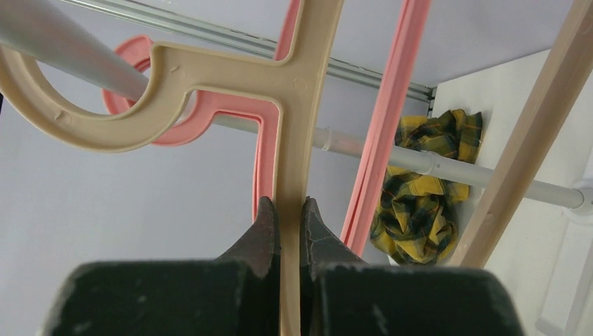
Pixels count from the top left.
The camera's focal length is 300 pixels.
Checking pixel 571,305 against pixel 551,158, the farther from the camera turns out to be pixel 551,158.
Of pixel 412,143 and pixel 259,42, the one nearer the lens is pixel 412,143.
Pixel 206,213 appears at a camera distance of 71.3 centimetres.
The estimated distance from pixel 259,42 to pixel 569,211 is 63.5 centimetres.
Of the pair pixel 536,204 and pixel 569,211, the one farther out is pixel 536,204.
The Euclidean distance from pixel 571,305 to pixel 412,143 measures 33.2 centimetres.
